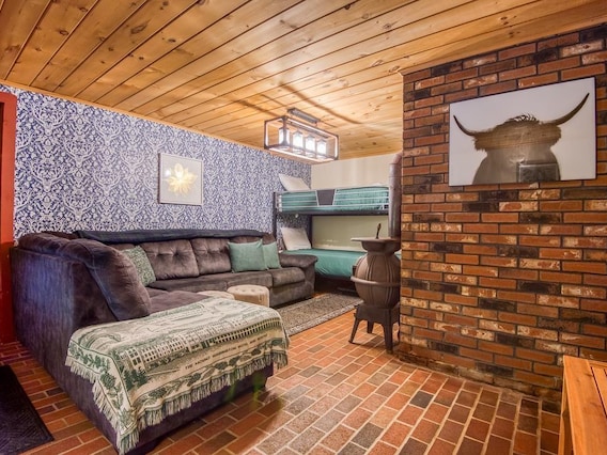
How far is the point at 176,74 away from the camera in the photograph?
2763 millimetres

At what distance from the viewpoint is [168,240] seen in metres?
3.82

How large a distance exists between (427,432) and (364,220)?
14.3 ft

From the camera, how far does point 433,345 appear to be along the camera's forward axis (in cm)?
256

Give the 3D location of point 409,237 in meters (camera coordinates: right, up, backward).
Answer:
(0.86, -0.08, -2.67)

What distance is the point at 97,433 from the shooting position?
1.67 meters

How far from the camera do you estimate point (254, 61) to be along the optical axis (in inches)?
99.7

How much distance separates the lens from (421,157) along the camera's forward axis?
8.56ft

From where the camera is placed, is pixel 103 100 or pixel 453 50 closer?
pixel 453 50

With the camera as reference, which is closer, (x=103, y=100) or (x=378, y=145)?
(x=103, y=100)

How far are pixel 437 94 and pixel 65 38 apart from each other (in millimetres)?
2726

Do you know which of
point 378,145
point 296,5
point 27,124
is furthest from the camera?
point 378,145

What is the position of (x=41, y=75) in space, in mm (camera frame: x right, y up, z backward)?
(-2284, 1326, -2719)

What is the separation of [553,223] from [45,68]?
13.1ft

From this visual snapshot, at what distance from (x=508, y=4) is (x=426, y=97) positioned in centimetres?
77

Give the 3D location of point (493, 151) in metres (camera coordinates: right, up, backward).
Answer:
(1.32, 0.53, -2.31)

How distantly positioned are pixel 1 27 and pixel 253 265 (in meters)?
3.21

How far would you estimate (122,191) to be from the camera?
369 centimetres

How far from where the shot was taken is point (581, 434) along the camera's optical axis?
1021mm

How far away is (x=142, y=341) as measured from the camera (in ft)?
5.14

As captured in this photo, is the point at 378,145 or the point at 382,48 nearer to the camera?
the point at 382,48

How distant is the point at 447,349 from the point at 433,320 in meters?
0.22

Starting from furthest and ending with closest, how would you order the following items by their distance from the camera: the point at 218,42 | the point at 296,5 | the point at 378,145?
1. the point at 378,145
2. the point at 218,42
3. the point at 296,5
